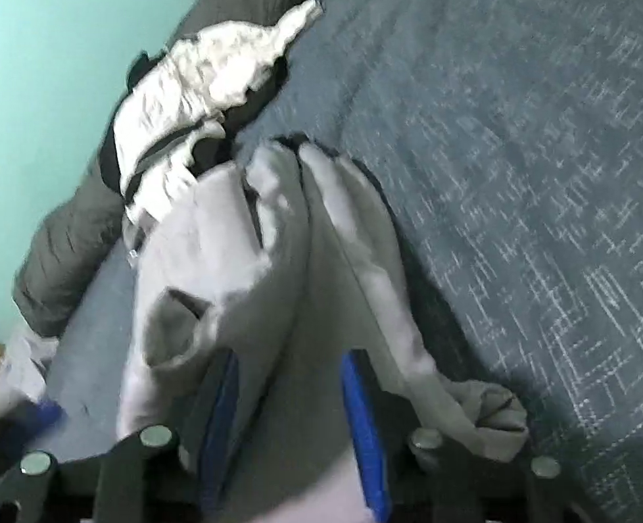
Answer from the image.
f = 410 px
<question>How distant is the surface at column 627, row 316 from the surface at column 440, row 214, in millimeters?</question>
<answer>Approximately 127 millimeters.</answer>
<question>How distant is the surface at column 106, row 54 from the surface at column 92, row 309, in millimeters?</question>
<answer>Approximately 749 millimeters.</answer>
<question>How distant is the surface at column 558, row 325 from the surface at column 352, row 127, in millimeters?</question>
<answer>Approximately 264 millimeters.</answer>
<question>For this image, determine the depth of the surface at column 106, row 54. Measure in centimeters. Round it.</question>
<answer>Approximately 96 centimeters.</answer>
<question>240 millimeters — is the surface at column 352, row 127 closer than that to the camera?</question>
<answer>No.</answer>
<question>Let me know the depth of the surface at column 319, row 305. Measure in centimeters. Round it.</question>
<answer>Approximately 20 centimeters.</answer>
